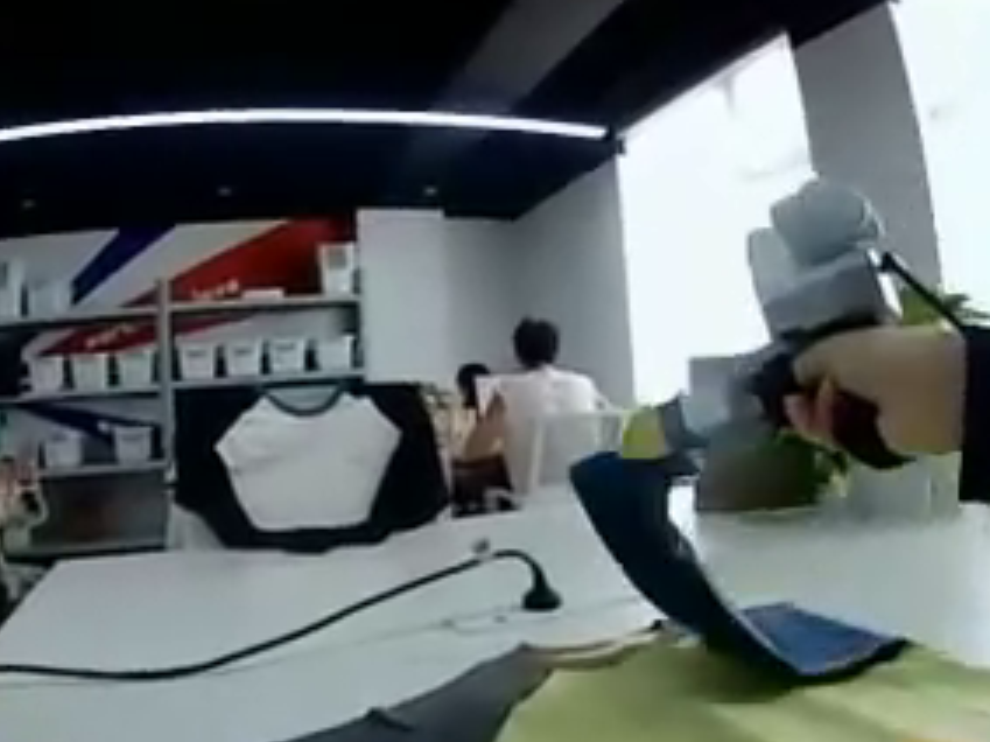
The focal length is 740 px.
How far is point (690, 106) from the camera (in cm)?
381.7
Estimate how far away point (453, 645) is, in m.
0.590
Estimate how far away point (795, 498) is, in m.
1.129
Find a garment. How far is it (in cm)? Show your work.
Pixel: (302, 467)
Endpoints: (225, 463), (386, 463)
Size in the image = 386 - 225 = 161 px
Actual size: about 28.4 cm
Depth = focal length * actual size / size in the image = 740 * 28.4 / 161 = 130.5 cm
